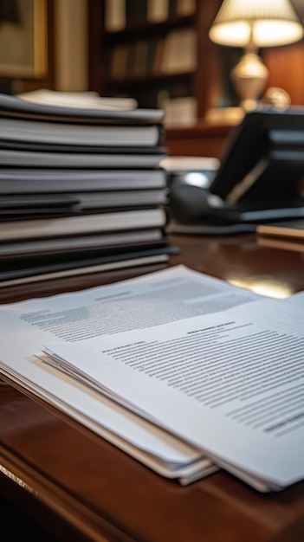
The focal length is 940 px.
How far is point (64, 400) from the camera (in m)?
2.180
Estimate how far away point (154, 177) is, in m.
2.609
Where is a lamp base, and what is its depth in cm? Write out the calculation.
Position in the image: (249, 80)
Endpoints: (248, 110), (250, 51)
Size in the image = sqrt((250 - 248)**2 + (110 - 51)**2) = 59 px
Physical size ~ 26.0 cm
Distance from the camera = focal length * physical size / size in the image = 940 * 26.0 / 59 = 414.2 cm
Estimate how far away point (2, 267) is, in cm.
247.8
